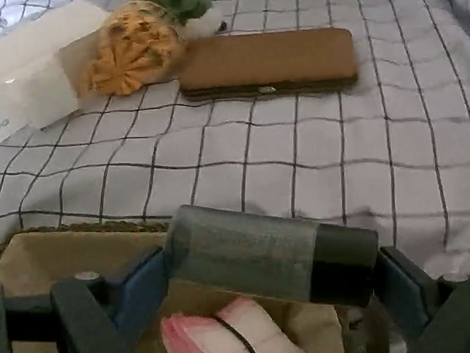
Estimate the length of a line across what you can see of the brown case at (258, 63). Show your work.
Actual size ≈ 15.2 cm
Edge pixels: (178, 69), (356, 58)
Apparent size = √((356 − 178)² + (69 − 58)²) = 178 px
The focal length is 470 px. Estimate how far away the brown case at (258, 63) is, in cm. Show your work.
Depth = focal length × actual size ÷ apparent size = 470 × 15.2 ÷ 178 = 40.1 cm
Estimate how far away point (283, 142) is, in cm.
33.5
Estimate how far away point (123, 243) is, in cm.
30.5
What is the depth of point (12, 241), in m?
0.297
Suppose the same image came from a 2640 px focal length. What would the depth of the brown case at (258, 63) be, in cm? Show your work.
Depth = focal length × actual size ÷ apparent size = 2640 × 15.2 ÷ 178 = 225.4 cm
